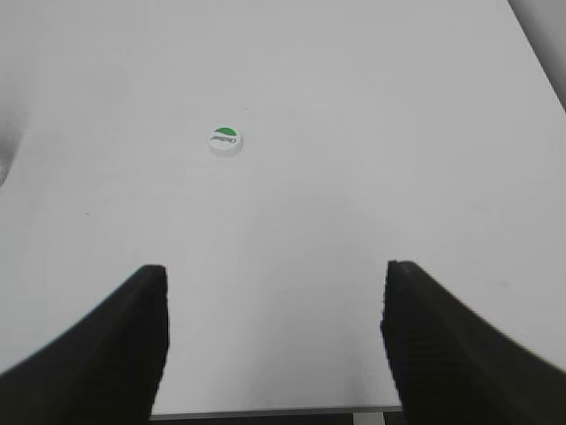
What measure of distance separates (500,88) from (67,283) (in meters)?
0.448

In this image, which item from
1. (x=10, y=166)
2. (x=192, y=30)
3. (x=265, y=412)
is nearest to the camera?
(x=265, y=412)

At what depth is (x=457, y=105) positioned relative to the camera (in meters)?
0.488

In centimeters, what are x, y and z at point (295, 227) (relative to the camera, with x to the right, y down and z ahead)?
(1.0, 1.2, 40.4)

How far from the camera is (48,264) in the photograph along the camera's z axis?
38.0 centimetres

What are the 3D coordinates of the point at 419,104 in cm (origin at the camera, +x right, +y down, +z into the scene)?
(13.7, -10.9, 48.7)

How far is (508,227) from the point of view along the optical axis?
410 mm

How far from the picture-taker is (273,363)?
1.126 feet

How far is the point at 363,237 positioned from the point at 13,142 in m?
0.328

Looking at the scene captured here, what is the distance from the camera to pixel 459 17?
1.863 ft

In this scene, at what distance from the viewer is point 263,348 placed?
1.144 ft

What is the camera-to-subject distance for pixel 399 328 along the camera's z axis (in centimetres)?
11.0

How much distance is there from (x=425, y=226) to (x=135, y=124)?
28.4cm

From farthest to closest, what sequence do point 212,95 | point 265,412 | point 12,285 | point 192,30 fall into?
1. point 192,30
2. point 212,95
3. point 12,285
4. point 265,412

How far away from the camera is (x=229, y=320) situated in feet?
1.177

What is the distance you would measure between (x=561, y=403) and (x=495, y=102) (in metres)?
0.481

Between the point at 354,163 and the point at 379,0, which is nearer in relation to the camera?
the point at 354,163

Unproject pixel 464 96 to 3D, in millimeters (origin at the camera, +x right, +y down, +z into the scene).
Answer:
(185, -118, 495)

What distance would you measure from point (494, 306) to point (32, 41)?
0.524m

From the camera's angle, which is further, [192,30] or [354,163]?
[192,30]

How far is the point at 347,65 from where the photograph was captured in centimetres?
51.7

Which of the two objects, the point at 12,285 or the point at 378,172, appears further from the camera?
the point at 378,172

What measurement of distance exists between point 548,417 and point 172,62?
0.510 metres
